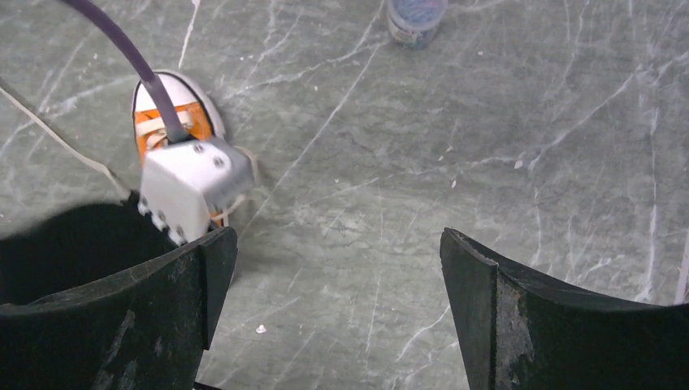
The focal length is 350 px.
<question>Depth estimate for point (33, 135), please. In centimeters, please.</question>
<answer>The depth is 40.3 cm.</answer>
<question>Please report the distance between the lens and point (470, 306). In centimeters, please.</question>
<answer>The camera is 11.2 cm from point (470, 306).</answer>
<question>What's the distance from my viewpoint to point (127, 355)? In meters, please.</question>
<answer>Point (127, 355) sits about 0.078 m away.</answer>
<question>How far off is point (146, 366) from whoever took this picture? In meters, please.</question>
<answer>I'd estimate 0.085 m.</answer>
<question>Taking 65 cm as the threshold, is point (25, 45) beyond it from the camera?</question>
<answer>no</answer>
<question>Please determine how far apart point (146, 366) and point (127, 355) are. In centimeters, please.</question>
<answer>Somewhere around 0.9 cm.</answer>
